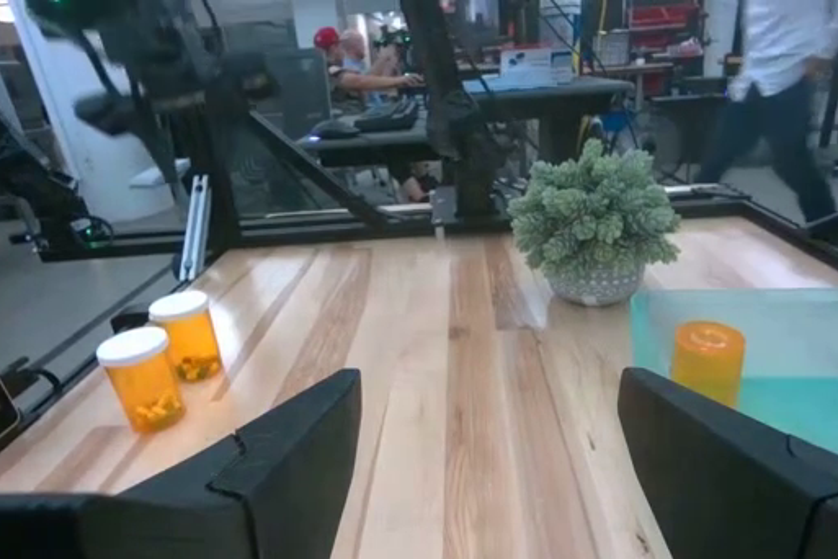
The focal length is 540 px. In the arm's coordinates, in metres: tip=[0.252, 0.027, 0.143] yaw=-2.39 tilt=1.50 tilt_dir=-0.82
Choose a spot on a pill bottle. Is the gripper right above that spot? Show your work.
Pill bottle: at (133, 352)
Going straight down, the gripper lands: below the picture
Gap right in the picture ~ -0.220 m
Gap up in the picture ~ 0.215 m
Picture right, in the arm's axes = (cos(yaw), sin(yaw)) = (cos(-2.39), sin(-2.39)) = (-0.731, -0.683)
Picture up, in the arm's axes = (-sin(yaw), cos(yaw)) = (0.683, -0.731)
Move = gap right * picture right + gap up * picture up = -0.220 * (-0.731, -0.683) + 0.215 * (0.683, -0.731) = (0.308, -0.007) m
Goal = tip + move = (0.252, 0.027) + (0.308, -0.007) = (0.560, 0.020) m
Distance to move = sqrt(0.308**2 + (-0.007)**2) = 0.308 m
Lined up (within 0.02 m)? 0.308 >= 0.02, so no
